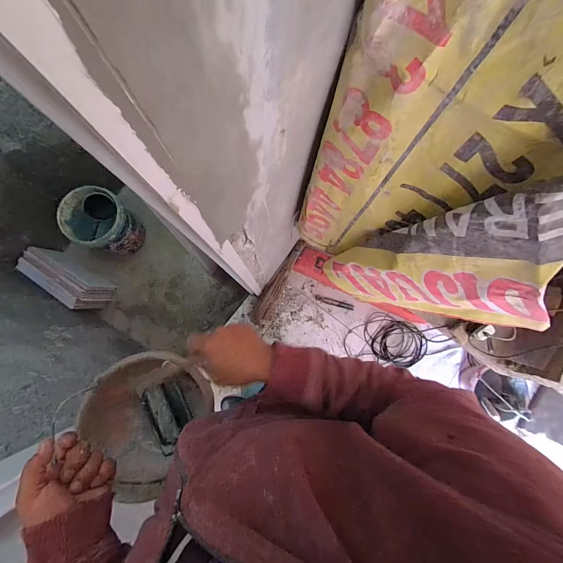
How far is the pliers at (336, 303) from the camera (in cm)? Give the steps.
Opposite edges: (314, 297), (354, 308)
Actual size parallel to the image plane ≈ 23.2 cm
Apparent size = √((354 − 314)² + (308 − 297)²) = 41 px
Focal length ≈ 280 px
Distance = focal length × actual size ÷ apparent size = 280 × 23.2 ÷ 41 = 158.4 cm
